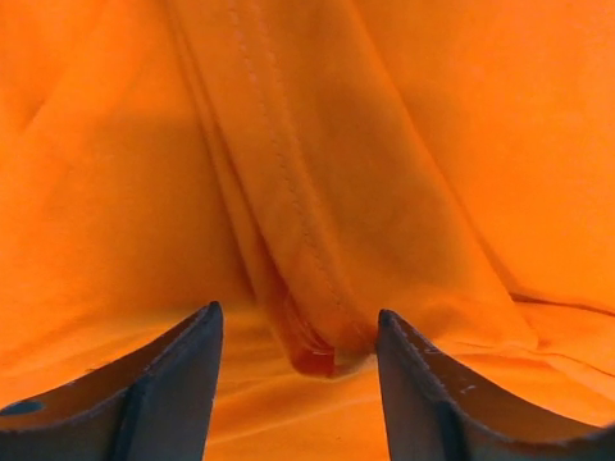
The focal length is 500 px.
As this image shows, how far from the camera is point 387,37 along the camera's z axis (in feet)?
0.449

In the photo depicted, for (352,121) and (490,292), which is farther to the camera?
(490,292)

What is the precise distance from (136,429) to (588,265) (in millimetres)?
177

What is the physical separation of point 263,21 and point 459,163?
0.075m

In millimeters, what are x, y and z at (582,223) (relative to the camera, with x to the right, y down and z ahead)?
(100, -3, 180)

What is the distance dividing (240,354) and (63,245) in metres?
0.068

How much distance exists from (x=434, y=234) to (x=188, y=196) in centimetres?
7.6

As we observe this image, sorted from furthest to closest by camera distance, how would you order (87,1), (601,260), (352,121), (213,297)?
(601,260), (213,297), (352,121), (87,1)

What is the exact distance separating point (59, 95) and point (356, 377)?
5.18 inches

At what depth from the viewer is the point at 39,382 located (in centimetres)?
15.1

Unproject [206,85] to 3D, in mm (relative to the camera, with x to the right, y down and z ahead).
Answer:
(-25, -37, 130)

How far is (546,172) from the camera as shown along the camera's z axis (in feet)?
0.549

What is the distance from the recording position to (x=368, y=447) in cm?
21.9

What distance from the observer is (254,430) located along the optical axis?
0.192 metres

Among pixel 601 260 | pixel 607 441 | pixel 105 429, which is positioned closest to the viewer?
pixel 607 441

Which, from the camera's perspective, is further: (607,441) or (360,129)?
(360,129)

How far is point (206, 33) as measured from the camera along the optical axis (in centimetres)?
12.4

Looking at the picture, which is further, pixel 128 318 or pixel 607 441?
pixel 128 318

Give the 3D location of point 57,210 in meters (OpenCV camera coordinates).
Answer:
(-0.066, -0.005, 0.134)

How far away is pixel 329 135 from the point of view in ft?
0.478

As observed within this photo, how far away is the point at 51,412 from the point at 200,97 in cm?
8.7

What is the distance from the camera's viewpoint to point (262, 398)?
0.602 ft

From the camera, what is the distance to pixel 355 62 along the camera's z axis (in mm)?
135
